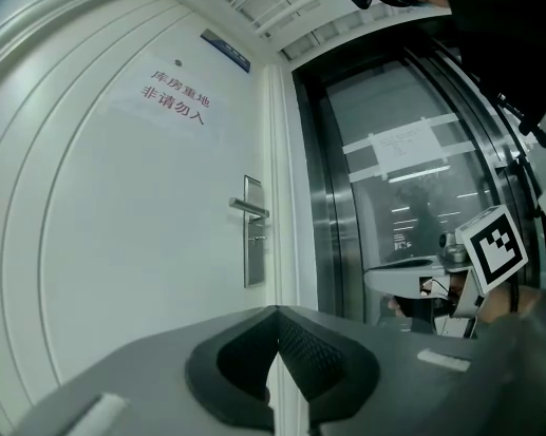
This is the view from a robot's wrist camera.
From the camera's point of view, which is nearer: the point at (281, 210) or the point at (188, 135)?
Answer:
Comparing the point at (281, 210) with the point at (188, 135), the nearer to the camera is the point at (188, 135).
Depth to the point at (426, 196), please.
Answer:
The point at (426, 196) appears at a camera distance of 53.5 centimeters.
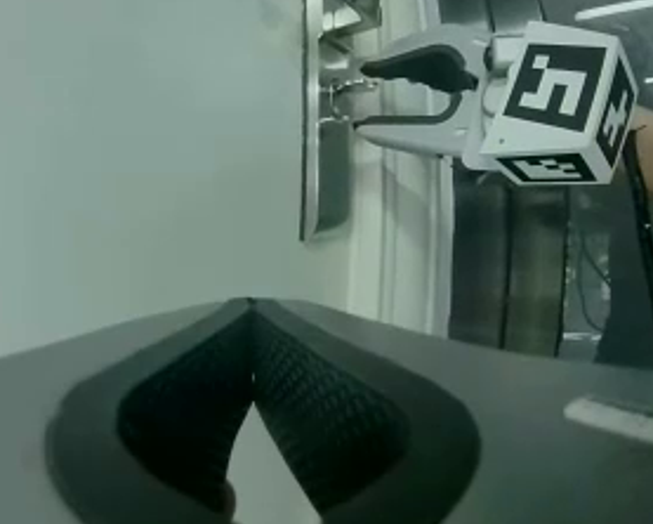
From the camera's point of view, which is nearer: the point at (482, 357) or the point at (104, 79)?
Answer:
Comparing the point at (482, 357) with the point at (104, 79), the nearer to the camera is the point at (482, 357).
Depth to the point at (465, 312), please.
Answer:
The point at (465, 312) appears at a camera distance of 70.5 centimeters.
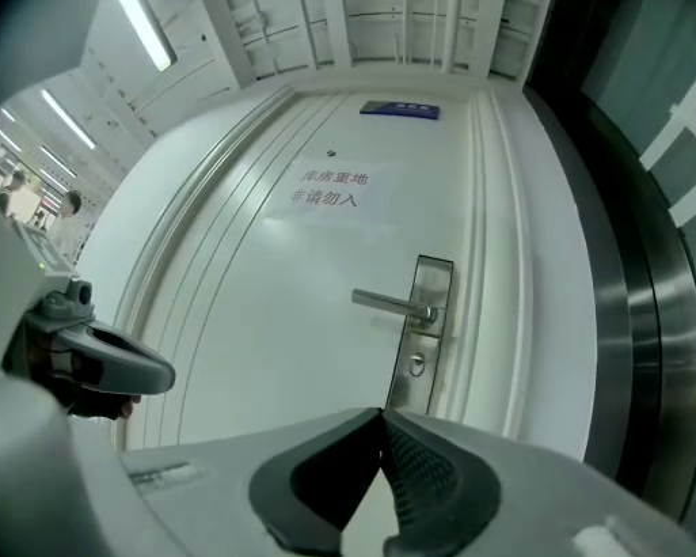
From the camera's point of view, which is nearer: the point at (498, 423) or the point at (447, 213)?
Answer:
Comparing the point at (498, 423) with the point at (447, 213), the nearer to the camera is the point at (498, 423).
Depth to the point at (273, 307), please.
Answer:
The point at (273, 307) appears at a camera distance of 41.3 centimeters.
